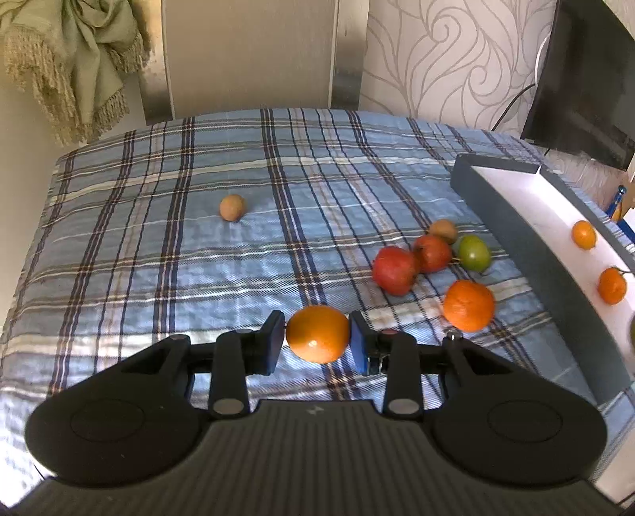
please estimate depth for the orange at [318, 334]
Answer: 12.8 centimetres
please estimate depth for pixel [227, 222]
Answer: 25.5 centimetres
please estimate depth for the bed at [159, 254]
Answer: 22.1 centimetres
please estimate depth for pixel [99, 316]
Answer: 17.2 centimetres
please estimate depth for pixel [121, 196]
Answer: 27.9 centimetres
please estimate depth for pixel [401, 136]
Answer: 41.1 centimetres
